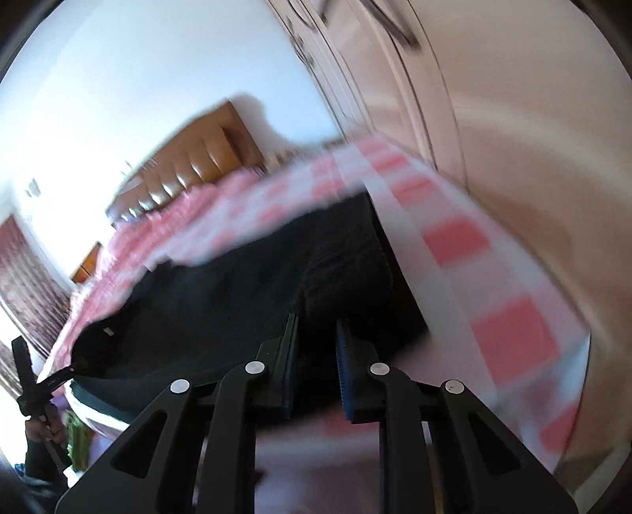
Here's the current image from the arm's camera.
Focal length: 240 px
How much distance separates the camera from point (x=329, y=178) in centimeters? Tell me briefly.
I'd estimate 43.4cm.
Give the range difference of point (x=174, y=227) relative to point (x=370, y=191). I need it in centimeters. Tell me briefly.
Point (x=174, y=227) is 85.1cm farther back.
What's the camera depth reading for point (x=206, y=206) in centimeters? Tell me briefly.
132.7cm, roughly.
